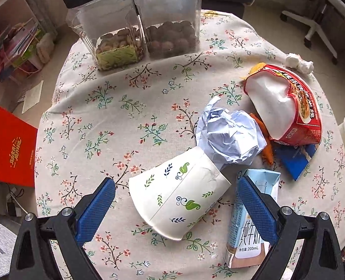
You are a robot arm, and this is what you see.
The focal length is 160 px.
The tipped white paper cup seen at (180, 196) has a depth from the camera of 5 in.
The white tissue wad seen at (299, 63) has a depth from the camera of 8 in.
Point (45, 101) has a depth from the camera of 23 in.
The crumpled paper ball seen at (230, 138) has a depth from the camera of 5 in.
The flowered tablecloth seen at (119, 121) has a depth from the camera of 8 in.
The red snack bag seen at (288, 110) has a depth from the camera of 5 in.
